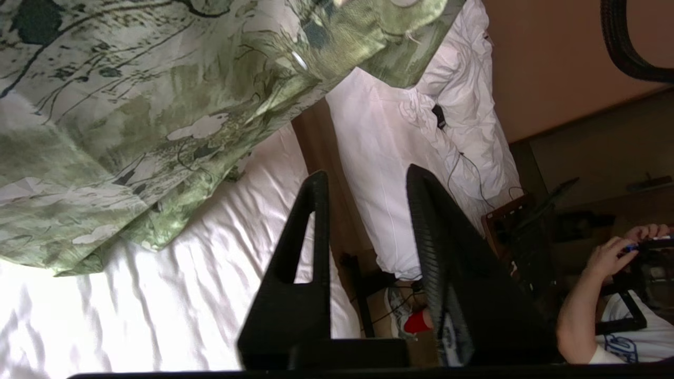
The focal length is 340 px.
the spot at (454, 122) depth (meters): 1.433
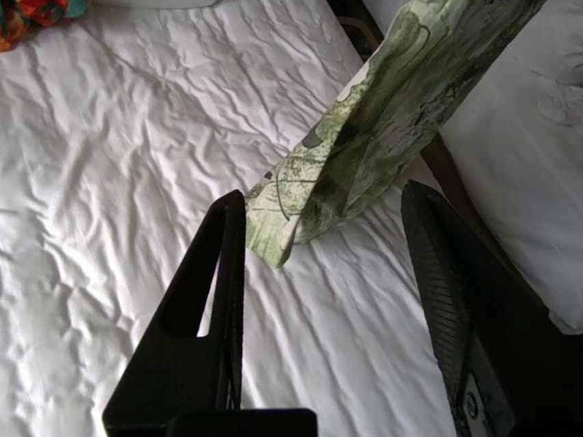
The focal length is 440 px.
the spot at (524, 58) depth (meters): 1.359
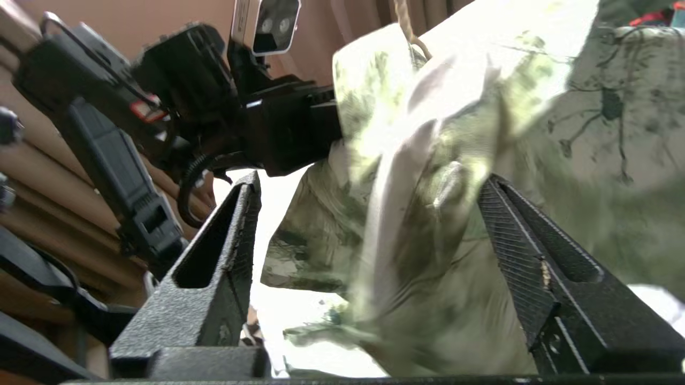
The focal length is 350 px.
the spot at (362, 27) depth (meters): 1.689
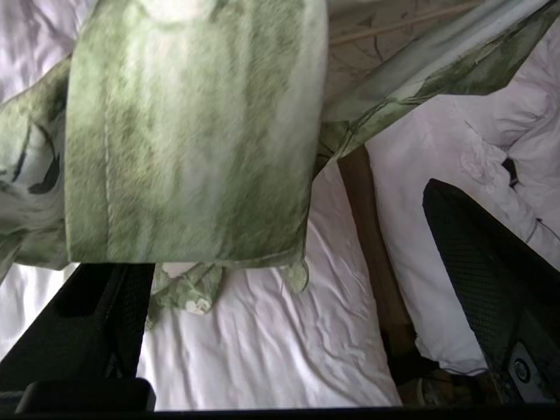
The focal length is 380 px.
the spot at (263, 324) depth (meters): 0.604
